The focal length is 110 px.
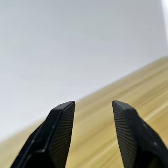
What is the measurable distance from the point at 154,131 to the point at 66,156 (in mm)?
59

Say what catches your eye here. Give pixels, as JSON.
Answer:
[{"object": "pale wall", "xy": [64, 41]}]

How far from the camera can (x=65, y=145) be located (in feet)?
0.23

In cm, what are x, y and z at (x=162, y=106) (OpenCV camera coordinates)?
(24.9, 7.2, 31.7)

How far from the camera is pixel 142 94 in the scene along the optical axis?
0.44 meters

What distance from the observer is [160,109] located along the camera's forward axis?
12.17 inches

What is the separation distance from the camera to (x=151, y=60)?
78.1 cm

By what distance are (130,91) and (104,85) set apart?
195mm

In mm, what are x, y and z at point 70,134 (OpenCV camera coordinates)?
(-11, 41, 84)

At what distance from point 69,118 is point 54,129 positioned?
22 millimetres

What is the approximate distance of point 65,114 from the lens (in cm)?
7.5

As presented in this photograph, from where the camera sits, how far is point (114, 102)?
9.0cm

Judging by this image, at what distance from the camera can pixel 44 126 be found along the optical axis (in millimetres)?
61

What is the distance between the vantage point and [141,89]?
1.624 feet
